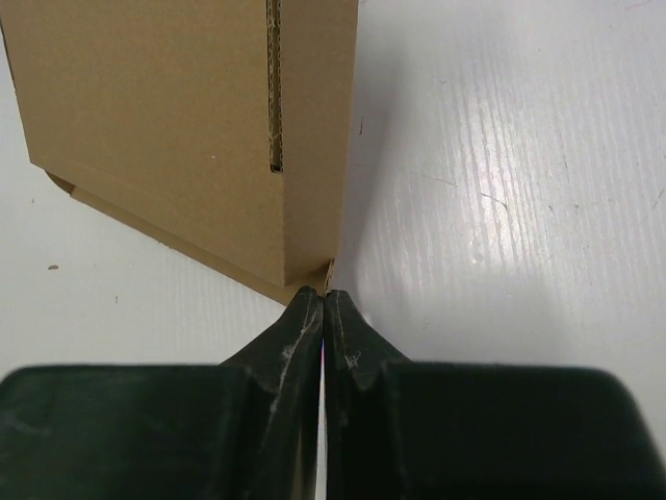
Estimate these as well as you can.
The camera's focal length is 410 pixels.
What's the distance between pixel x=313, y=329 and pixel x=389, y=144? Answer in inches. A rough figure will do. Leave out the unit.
5
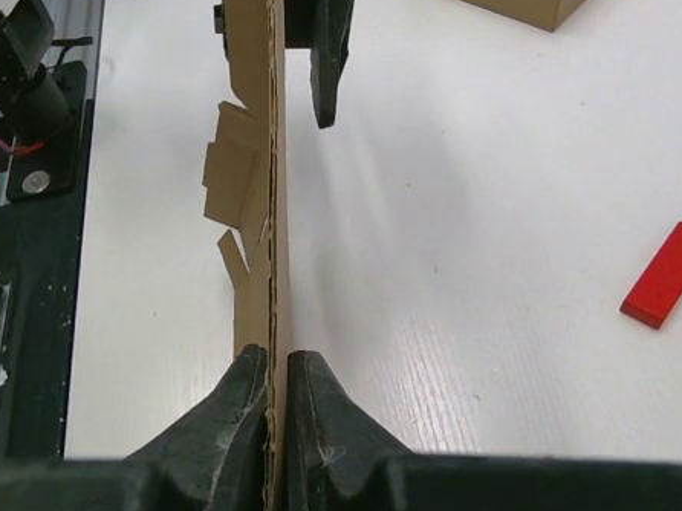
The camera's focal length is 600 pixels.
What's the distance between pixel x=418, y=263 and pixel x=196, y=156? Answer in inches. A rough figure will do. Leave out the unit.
10
